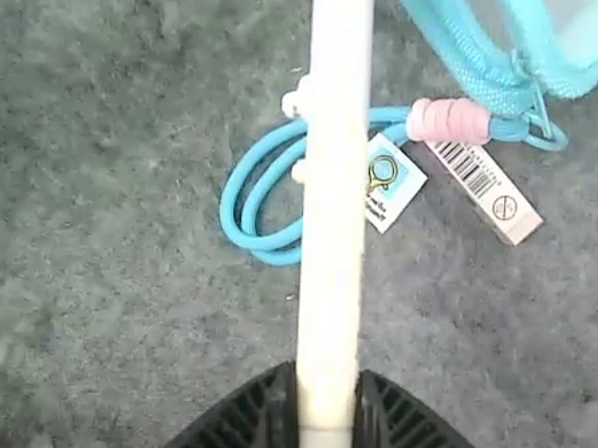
**If the pink bead @ (447, 120) is the target, which direction of camera turn would worsen the aim, right or left?**
left

**Tracing a straight line with your finger from the paper tag @ (397, 177) toward the white barcode tag @ (488, 187), do you move right or left?**
right

**Moving the center of a region of interest from the paper tag @ (397, 177) over to the white barcode tag @ (488, 187), is the horizontal move to the right or left?**
right

